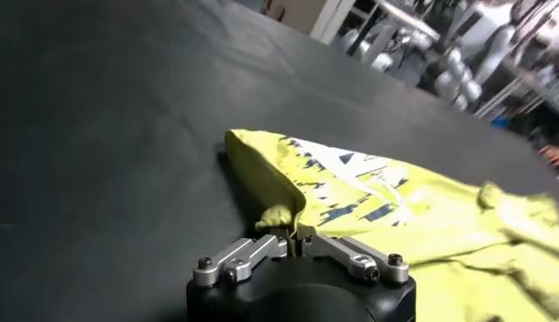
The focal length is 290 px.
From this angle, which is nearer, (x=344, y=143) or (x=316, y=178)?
(x=316, y=178)

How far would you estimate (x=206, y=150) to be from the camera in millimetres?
251

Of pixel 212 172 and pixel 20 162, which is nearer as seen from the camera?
pixel 20 162

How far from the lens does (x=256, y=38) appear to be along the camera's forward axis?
43.3 centimetres

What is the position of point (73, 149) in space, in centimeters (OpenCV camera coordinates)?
(-14.4, -0.9, 19.8)

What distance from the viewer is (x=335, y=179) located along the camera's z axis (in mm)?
289

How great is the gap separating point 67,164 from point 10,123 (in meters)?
0.047

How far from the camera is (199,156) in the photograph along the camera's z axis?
0.244 meters

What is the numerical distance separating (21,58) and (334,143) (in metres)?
0.304

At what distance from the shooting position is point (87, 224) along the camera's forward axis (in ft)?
0.562

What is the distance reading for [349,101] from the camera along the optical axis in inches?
17.13

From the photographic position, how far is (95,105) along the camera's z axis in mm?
230

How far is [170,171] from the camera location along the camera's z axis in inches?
8.75

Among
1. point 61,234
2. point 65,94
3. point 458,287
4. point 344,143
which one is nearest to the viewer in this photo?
point 61,234

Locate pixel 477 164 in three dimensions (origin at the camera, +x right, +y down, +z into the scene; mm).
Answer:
(346, 5, 499)

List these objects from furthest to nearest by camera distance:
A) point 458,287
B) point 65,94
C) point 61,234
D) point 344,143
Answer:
point 344,143 → point 458,287 → point 65,94 → point 61,234

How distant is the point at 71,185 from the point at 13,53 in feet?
0.446

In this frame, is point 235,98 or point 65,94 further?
point 235,98

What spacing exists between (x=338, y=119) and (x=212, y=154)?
19.9 centimetres

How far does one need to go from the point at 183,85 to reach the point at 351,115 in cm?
23.3

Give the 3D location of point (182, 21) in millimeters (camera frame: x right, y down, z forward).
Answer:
(-127, -183, 371)

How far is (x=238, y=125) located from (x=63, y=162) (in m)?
0.149

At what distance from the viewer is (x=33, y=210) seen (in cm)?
16.3
